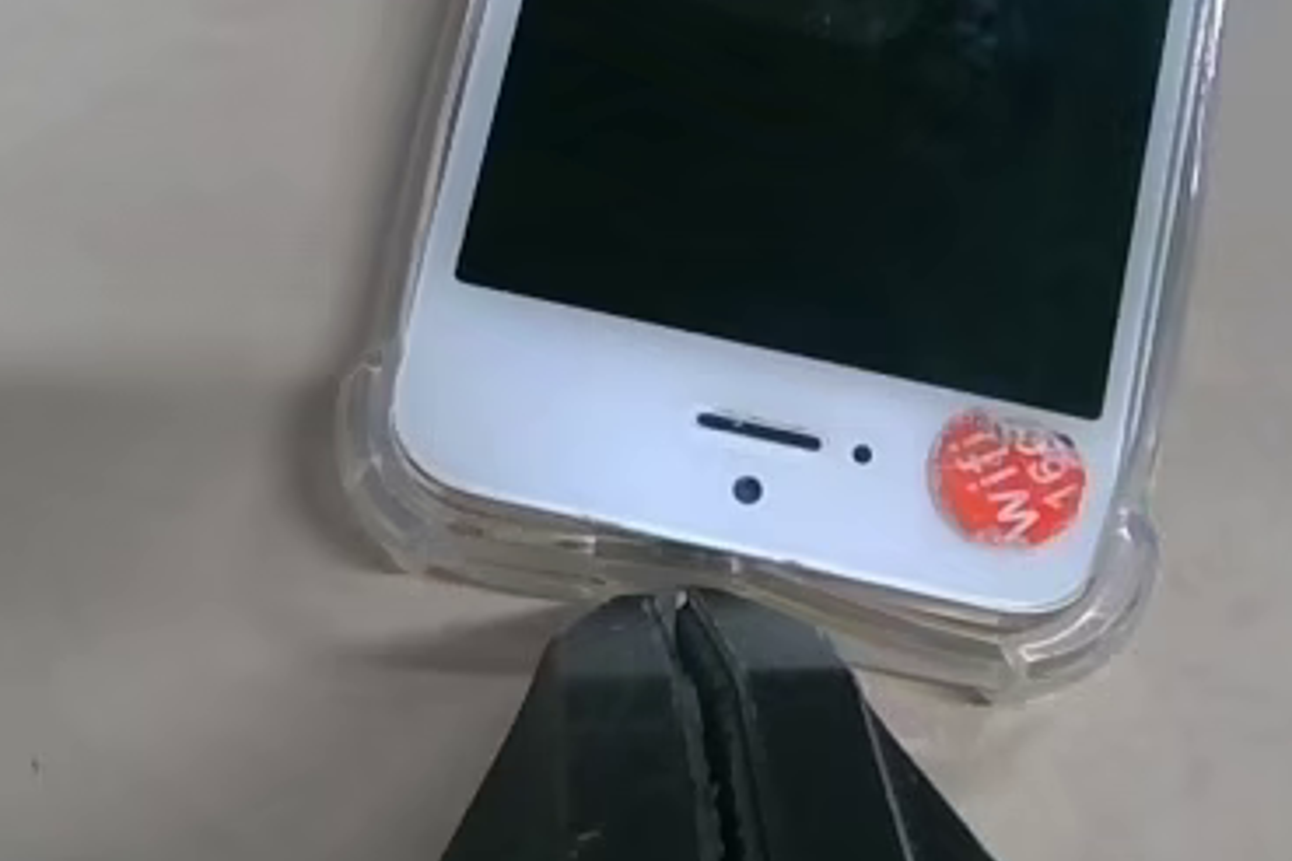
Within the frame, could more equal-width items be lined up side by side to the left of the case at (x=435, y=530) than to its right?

no

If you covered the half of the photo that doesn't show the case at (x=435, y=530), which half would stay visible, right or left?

left

